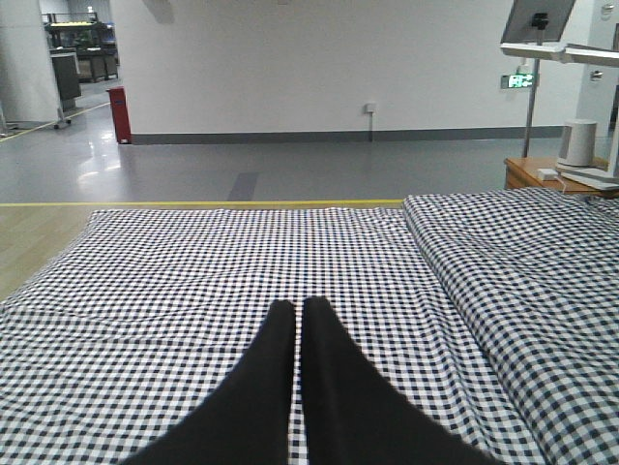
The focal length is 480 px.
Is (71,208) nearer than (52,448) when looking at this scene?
No

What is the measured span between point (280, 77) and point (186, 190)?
5.785ft

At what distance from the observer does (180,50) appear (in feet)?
15.031

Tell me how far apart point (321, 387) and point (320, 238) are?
4.106 feet

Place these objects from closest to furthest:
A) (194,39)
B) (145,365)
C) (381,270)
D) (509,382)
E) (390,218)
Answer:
1. (509,382)
2. (145,365)
3. (381,270)
4. (390,218)
5. (194,39)

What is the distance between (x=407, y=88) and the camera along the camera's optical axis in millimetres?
4705

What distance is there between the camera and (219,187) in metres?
3.543

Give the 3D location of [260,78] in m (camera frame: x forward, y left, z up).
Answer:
(4.682, 0.371, 1.311)

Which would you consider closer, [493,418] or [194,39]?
[493,418]

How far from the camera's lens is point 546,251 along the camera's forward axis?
1075 millimetres

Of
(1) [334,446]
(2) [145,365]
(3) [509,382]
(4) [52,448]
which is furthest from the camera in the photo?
(2) [145,365]

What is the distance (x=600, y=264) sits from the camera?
3.216 feet

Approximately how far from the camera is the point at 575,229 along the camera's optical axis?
1.148m

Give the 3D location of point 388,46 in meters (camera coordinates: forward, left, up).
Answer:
(4.553, -0.846, 1.583)

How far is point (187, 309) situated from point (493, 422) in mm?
606

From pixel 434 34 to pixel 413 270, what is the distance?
395.2cm

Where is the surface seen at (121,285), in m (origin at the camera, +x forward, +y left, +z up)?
(1.110, 0.408, -0.165)

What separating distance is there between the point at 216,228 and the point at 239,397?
138.1 cm

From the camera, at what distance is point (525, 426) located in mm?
688

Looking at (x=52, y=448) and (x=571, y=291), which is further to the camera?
(x=571, y=291)

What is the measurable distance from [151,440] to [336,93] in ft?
14.290

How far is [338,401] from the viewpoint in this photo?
74 mm

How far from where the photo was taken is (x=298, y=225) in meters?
1.437
